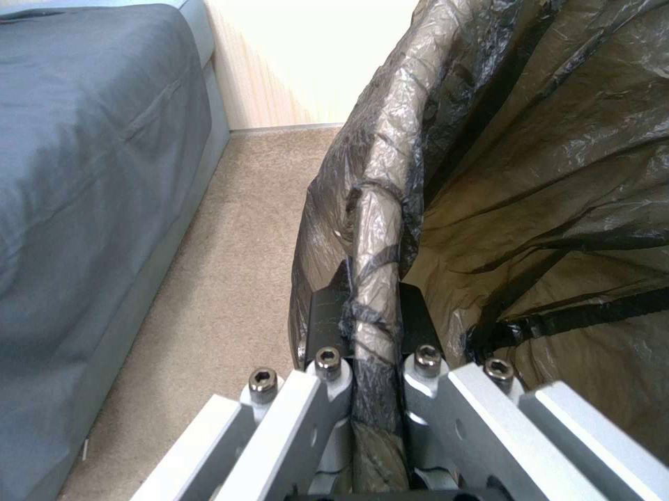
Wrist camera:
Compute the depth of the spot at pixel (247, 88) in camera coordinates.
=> Depth: 90.6cm.
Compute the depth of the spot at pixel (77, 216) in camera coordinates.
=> Depth: 43.4cm.
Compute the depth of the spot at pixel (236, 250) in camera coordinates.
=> Depth: 71.5cm.
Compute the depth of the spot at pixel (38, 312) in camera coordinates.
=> Depth: 38.2cm.
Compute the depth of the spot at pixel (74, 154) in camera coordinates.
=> Depth: 43.6cm.
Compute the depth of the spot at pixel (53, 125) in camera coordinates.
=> Depth: 42.9cm.
